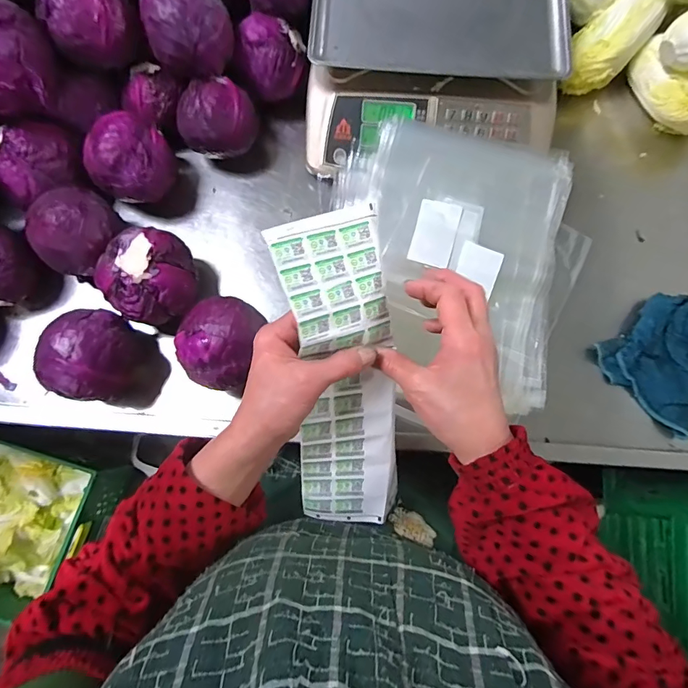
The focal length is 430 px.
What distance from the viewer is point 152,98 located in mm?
581

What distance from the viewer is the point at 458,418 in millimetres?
297

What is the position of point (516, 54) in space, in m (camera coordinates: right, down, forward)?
(0.222, -0.373, 0.552)

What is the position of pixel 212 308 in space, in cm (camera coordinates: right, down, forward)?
(-15.1, -4.0, 49.3)

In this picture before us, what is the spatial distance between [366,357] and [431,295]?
0.222 feet

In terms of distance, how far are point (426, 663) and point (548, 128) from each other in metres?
0.643

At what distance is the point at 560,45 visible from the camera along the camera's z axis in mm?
547

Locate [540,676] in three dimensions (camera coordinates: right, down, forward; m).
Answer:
(0.100, 0.170, 0.219)

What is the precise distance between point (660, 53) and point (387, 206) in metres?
0.443

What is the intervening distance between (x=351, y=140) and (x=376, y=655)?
57.9 centimetres

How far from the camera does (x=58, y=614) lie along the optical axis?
292 mm

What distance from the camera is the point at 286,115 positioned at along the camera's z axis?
65.1 centimetres

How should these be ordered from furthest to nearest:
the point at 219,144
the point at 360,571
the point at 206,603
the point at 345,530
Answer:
1. the point at 219,144
2. the point at 345,530
3. the point at 360,571
4. the point at 206,603

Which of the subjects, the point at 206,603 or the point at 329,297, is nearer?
the point at 206,603

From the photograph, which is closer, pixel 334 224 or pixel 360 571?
pixel 360 571

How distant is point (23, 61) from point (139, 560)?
539 mm

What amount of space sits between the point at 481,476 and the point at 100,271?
0.475m

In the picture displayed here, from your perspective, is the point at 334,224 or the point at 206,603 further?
the point at 334,224

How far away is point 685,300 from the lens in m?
0.579

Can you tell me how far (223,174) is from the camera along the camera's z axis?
0.641 meters

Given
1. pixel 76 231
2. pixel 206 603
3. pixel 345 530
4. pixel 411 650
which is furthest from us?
pixel 76 231

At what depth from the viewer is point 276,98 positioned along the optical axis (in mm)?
617

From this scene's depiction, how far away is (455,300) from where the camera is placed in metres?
0.310
